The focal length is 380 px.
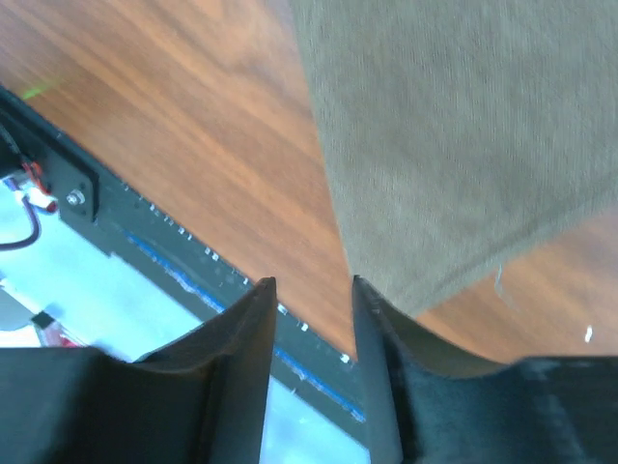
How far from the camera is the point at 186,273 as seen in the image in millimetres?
343

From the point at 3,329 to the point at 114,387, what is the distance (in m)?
1.389

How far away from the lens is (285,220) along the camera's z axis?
0.247 metres

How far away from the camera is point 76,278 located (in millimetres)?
482

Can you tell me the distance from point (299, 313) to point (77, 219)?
24.7cm

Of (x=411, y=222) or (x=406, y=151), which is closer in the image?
(x=406, y=151)

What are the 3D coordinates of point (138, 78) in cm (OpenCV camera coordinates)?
(-10.9, -9.7, 22.9)

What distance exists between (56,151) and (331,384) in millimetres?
308

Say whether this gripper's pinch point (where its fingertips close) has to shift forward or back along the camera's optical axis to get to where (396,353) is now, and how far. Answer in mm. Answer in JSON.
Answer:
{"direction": "back", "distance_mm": 74}

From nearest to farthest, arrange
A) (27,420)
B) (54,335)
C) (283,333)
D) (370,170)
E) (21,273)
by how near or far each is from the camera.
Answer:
(27,420) < (370,170) < (283,333) < (21,273) < (54,335)

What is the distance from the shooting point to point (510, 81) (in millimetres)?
140

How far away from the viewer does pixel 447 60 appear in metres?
0.145

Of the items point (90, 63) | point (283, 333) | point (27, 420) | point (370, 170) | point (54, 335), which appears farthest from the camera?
point (54, 335)

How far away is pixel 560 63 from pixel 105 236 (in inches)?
15.01

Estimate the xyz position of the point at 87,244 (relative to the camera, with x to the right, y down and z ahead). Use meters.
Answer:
(-0.244, 0.006, 0.401)

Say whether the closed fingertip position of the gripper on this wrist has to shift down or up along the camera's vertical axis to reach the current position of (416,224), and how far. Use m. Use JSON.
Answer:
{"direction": "up", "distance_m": 0.025}

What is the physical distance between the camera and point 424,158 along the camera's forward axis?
0.576ft

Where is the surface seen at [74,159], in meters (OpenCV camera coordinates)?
(-0.200, -0.064, 0.311)

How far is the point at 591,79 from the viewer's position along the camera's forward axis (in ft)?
0.422

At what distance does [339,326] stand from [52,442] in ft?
0.880

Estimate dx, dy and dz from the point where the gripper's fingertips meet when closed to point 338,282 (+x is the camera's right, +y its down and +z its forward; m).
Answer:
(0.016, 0.013, 0.110)

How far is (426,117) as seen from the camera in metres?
0.163

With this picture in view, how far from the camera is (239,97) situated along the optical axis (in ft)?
0.666

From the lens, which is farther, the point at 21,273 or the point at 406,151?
the point at 21,273

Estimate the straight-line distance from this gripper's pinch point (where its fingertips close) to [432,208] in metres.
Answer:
0.079

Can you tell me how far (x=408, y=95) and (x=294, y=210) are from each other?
0.102 m

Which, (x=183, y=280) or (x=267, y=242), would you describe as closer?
(x=267, y=242)
